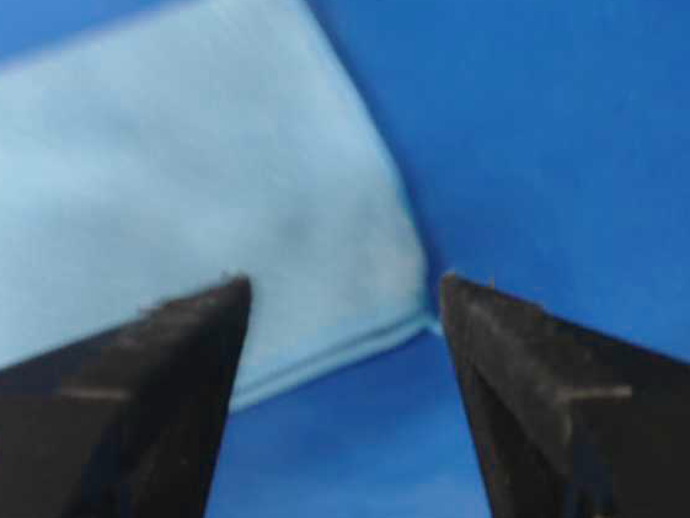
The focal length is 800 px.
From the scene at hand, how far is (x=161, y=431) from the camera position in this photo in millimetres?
103

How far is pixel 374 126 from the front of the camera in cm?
29.4

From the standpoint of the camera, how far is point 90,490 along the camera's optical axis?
0.263 feet

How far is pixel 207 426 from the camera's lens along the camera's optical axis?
0.416ft

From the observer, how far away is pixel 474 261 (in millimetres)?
276

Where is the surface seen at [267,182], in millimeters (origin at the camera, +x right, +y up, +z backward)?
(-28, 27, -286)

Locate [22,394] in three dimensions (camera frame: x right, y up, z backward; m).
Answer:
(-0.036, -0.015, -0.088)

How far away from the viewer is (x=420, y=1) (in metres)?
0.313

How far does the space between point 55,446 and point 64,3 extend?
27.5 centimetres

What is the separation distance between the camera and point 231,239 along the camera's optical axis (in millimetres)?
279

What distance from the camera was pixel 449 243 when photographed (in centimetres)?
27.9

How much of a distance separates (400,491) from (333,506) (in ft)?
0.070

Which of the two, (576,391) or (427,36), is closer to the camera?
(576,391)

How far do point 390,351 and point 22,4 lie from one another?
19.8cm

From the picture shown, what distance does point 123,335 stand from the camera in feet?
0.365

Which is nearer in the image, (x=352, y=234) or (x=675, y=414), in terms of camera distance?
(x=675, y=414)

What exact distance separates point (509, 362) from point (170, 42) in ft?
0.775

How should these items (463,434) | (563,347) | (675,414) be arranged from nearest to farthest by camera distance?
(675,414), (563,347), (463,434)

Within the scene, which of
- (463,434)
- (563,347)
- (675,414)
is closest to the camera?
(675,414)

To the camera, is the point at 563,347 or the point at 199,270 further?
the point at 199,270

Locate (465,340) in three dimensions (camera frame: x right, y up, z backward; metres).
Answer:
(0.021, -0.014, -0.138)

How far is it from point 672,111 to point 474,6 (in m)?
0.085
